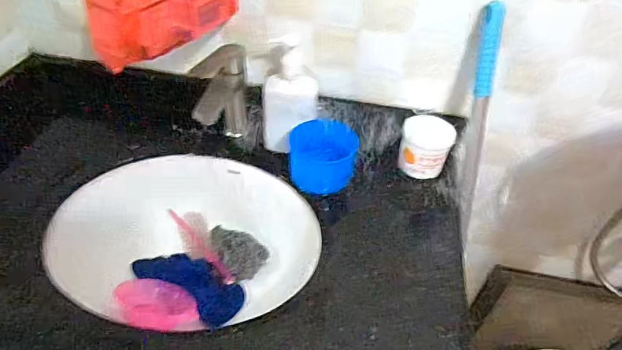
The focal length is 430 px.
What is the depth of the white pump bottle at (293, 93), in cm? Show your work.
Edge pixels: (287, 34), (286, 153)
Real size: about 19.0 cm
Size in pixels = sqrt((287 - 286)^2 + (153 - 34)^2) = 119 px
Depth = focal length * real size / size in pixels = 430 * 19.0 / 119 = 68.7 cm
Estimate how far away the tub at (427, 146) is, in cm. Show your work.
Edge pixels: (426, 114), (426, 179)
Real size: about 10.7 cm
Size in pixels = 179 - 114 = 65 px
Depth = focal length * real size / size in pixels = 430 * 10.7 / 65 = 70.8 cm
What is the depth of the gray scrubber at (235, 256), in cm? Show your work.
Edge pixels: (214, 227), (252, 277)
Real size: about 11.2 cm
Size in pixels = sqrt((252 - 214)^2 + (277 - 227)^2) = 63 px
Depth = focal length * real size / size in pixels = 430 * 11.2 / 63 = 76.4 cm
